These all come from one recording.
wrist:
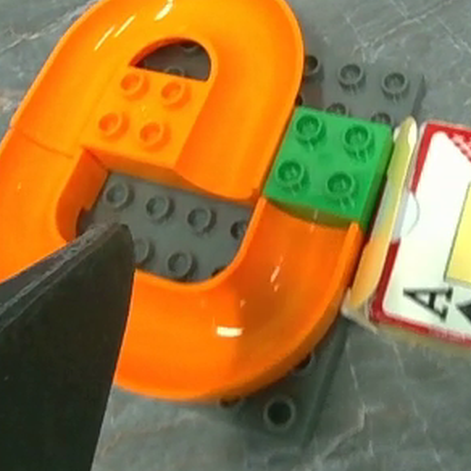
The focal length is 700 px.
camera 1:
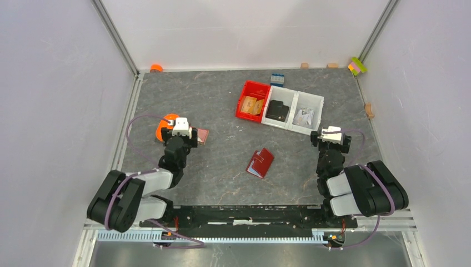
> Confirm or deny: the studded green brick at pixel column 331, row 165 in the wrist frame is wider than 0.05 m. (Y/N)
N
